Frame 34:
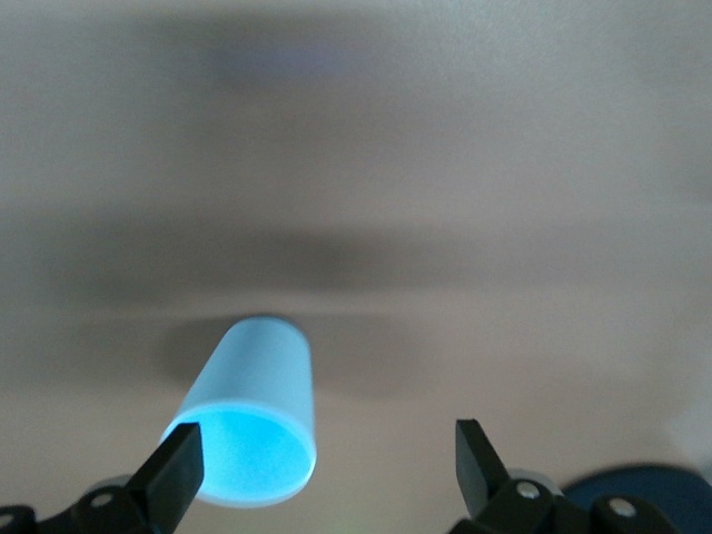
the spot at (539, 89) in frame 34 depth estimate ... 8.1 inches
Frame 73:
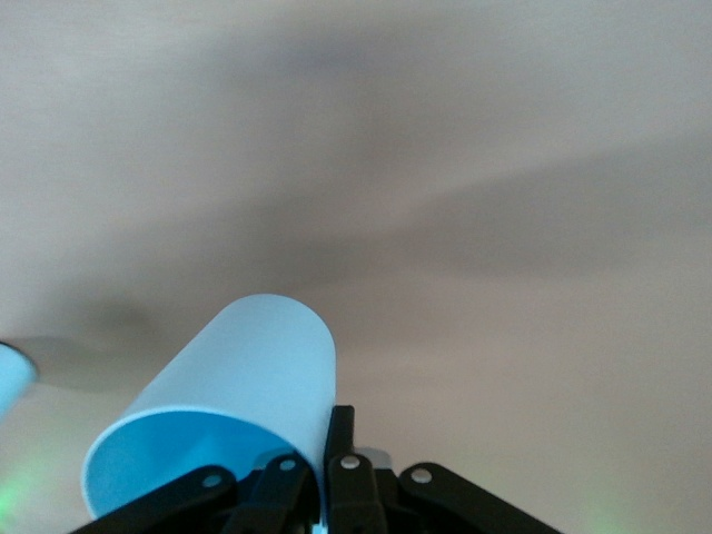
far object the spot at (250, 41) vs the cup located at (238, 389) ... The spot at (250, 41)
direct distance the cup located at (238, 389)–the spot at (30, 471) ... 26.2 inches
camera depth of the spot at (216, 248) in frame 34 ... 9.8 inches
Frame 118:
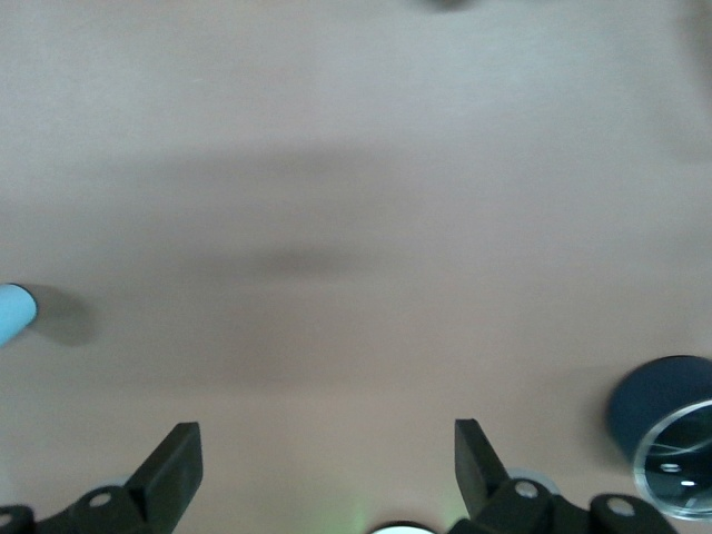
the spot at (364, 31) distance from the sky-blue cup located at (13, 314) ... 20.3 inches
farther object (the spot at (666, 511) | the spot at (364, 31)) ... The spot at (666, 511)
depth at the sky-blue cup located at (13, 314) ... 20.1 inches
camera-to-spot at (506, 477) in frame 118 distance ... 4.5 inches
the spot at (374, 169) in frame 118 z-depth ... 18.4 inches
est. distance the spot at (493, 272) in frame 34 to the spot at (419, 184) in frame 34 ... 2.9 inches
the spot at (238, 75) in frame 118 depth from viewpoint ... 17.4 inches
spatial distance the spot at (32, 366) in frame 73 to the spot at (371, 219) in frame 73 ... 16.0 inches
